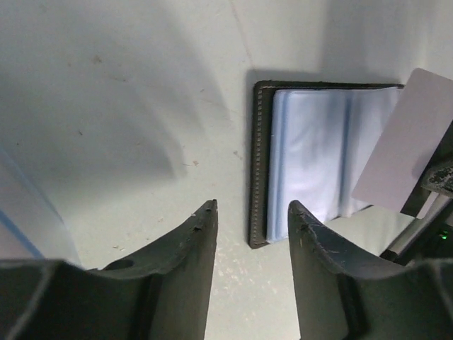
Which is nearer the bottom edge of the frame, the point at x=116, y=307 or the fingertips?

the point at x=116, y=307

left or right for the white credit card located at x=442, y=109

right

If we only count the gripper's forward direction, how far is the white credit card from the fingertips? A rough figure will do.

2 inches

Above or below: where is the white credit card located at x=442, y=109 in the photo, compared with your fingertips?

above

